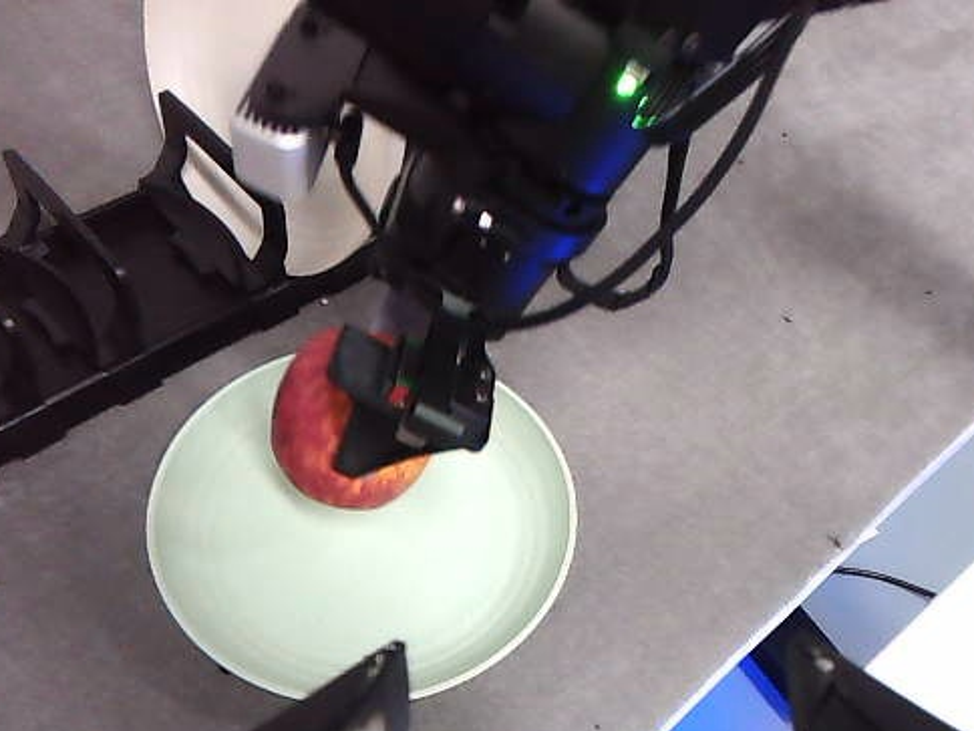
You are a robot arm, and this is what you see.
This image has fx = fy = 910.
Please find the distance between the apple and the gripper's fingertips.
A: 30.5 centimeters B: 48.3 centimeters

A

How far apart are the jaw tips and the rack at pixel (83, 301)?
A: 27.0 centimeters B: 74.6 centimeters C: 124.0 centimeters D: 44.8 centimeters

D

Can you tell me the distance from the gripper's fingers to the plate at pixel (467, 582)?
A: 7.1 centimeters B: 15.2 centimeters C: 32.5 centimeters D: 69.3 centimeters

C

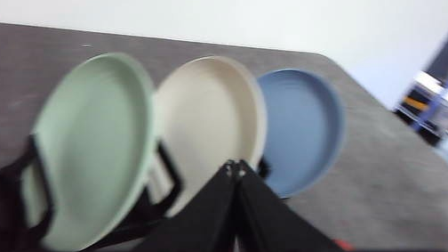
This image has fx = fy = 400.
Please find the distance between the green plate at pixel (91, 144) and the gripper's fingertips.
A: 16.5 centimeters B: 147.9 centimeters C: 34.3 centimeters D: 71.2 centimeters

C

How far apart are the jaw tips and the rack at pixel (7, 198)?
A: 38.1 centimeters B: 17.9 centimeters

A

